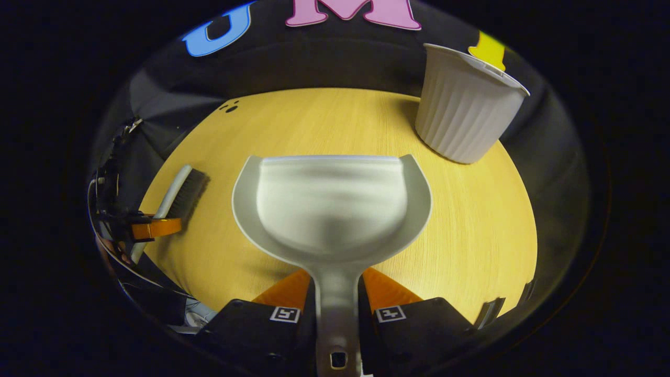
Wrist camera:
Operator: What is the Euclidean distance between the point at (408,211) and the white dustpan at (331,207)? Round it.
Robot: 8 cm
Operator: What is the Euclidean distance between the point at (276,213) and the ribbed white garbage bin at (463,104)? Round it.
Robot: 28 cm
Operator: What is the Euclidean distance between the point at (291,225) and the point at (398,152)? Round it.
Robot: 20 cm
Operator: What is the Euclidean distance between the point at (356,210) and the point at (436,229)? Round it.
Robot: 11 cm
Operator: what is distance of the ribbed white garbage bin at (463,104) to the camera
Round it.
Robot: 14 cm
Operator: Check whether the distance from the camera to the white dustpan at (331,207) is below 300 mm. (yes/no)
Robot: yes
